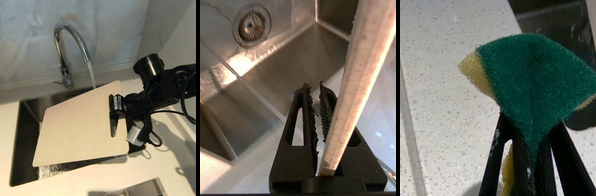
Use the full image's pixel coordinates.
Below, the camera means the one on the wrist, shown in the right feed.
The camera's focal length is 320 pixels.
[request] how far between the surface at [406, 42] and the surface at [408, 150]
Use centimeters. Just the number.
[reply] 15.4
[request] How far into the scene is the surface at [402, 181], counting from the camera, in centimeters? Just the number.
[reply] 30.1
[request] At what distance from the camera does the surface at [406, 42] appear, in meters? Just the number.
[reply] 0.409
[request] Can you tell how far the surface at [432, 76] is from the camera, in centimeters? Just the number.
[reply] 37.8
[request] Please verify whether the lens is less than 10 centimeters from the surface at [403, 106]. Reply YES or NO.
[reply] NO
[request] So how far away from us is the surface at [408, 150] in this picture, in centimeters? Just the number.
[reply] 32.0
